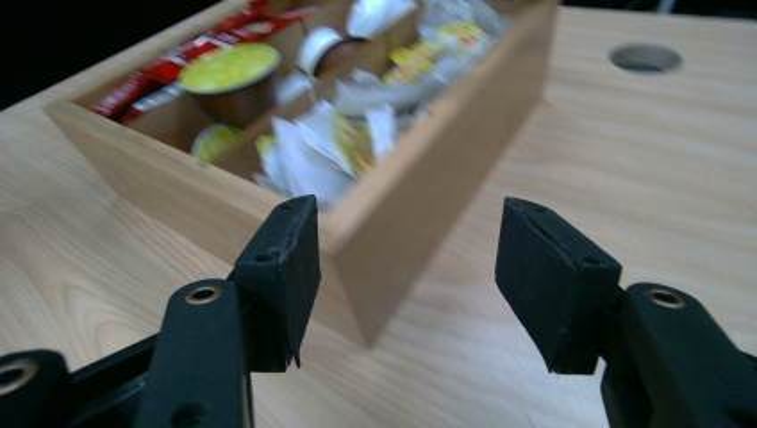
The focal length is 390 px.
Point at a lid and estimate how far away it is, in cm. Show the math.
Position in the image: (238, 66)
Opposite edges: (180, 83), (278, 53)
Span in pixels = √((278 - 180)² + (83 - 53)²) = 102 px
True span ≈ 5.2 cm
Depth = focal length · true span / span in pixels = 390 · 5.2 / 102 = 19.9 cm
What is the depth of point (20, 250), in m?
0.257
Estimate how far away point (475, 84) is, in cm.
17.8
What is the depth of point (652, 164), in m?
0.228
